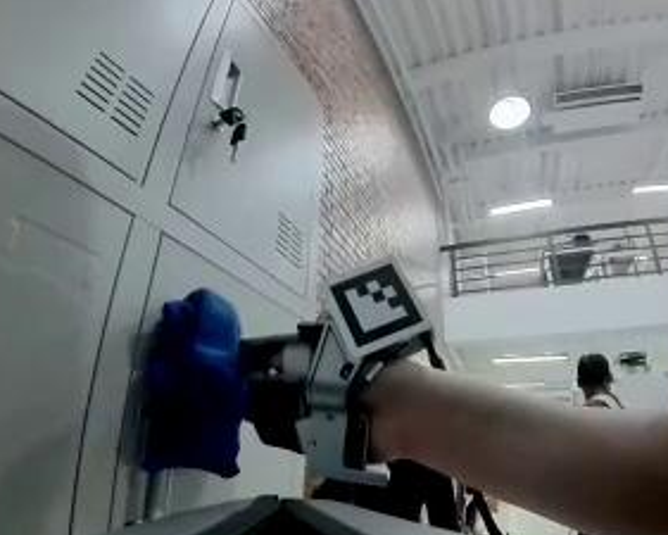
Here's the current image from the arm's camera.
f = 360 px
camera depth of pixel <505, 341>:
463.7 cm
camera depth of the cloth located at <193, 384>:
23.3 cm
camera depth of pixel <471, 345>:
485.4 cm
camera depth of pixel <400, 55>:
415.0 cm
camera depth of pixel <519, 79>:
441.2 cm
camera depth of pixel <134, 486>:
20.9 cm
